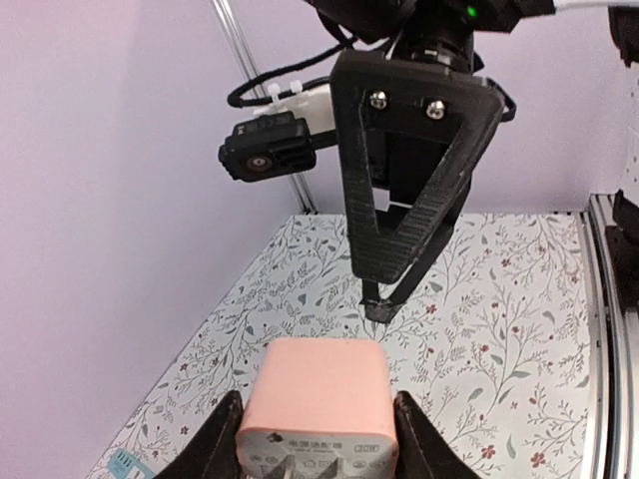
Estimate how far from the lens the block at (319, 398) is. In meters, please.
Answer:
~0.08 m
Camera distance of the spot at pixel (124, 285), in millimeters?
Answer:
~539 mm
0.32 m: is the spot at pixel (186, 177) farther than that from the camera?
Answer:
yep
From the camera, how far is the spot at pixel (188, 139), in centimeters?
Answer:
~65 cm
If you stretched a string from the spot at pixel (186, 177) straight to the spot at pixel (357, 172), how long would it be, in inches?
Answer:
~24 in
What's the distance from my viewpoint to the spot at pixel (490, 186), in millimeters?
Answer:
~686 mm
